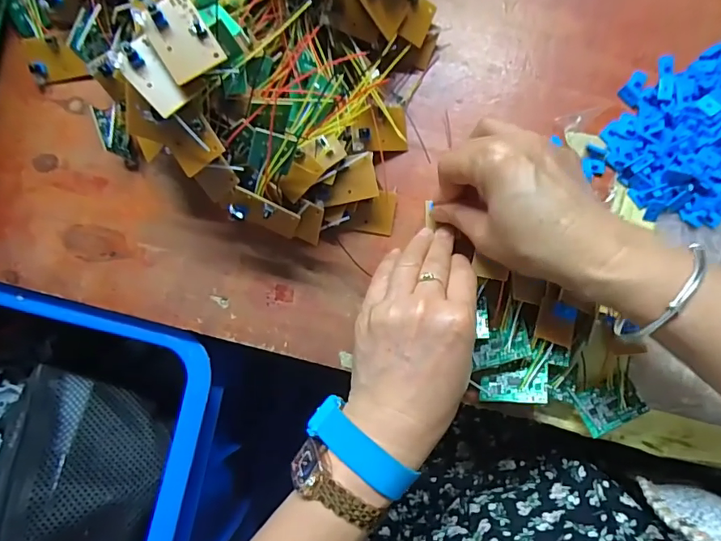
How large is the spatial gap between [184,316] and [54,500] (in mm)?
181

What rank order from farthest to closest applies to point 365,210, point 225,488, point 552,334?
1. point 225,488
2. point 365,210
3. point 552,334

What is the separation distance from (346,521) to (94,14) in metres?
0.366

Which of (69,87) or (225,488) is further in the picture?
(225,488)

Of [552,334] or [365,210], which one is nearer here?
[552,334]

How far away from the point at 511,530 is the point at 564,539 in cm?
3.5

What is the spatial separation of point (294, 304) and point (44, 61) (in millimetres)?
282

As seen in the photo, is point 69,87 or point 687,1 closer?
point 687,1

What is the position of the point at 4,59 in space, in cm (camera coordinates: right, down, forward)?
(-28.4, -16.8, 40.7)

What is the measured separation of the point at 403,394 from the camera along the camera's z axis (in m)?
0.265

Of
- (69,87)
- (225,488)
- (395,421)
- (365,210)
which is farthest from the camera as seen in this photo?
(225,488)

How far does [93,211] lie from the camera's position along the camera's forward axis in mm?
387

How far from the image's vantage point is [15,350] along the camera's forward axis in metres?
0.519

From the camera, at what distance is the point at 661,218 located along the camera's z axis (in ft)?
1.103

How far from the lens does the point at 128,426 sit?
0.432m

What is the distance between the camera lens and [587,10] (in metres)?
0.362

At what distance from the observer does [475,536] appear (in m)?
0.323

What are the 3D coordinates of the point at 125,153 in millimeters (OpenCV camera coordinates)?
(-174, -86, 371)

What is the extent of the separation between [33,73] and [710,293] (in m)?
0.492

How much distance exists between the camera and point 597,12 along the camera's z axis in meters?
0.360

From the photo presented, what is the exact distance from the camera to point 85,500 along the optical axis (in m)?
0.385

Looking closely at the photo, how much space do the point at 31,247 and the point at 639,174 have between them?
458mm

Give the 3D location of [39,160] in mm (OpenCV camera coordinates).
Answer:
(-254, -86, 398)
